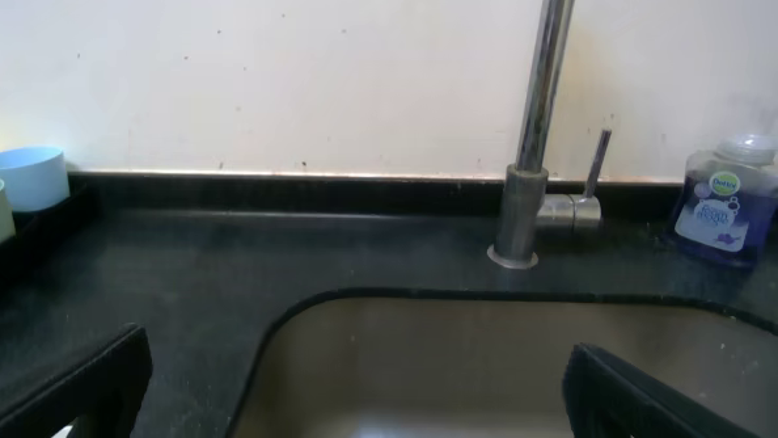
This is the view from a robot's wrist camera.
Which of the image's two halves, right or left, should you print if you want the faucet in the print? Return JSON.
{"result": "right"}

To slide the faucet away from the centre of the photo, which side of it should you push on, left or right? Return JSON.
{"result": "left"}

